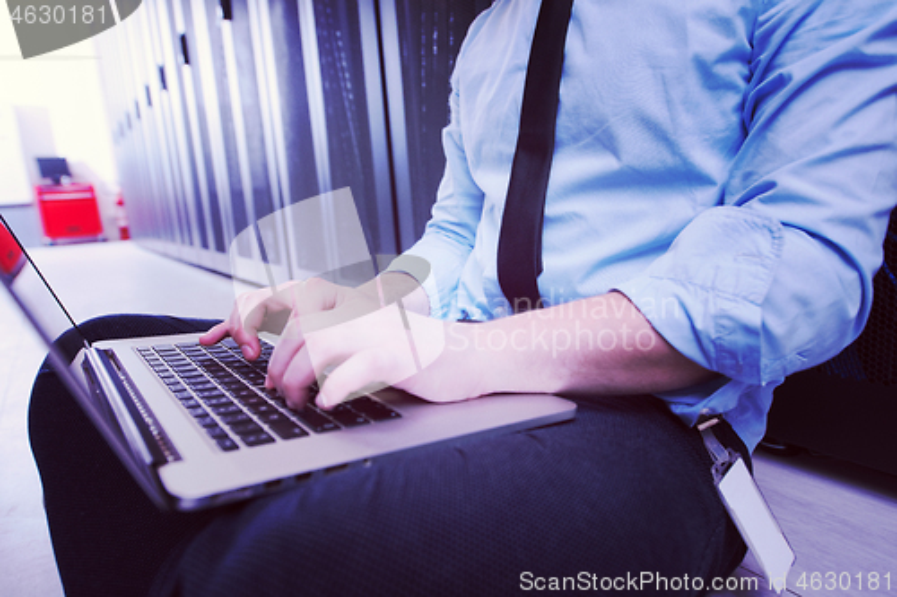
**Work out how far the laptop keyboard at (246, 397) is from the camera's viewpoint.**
~40.9 cm

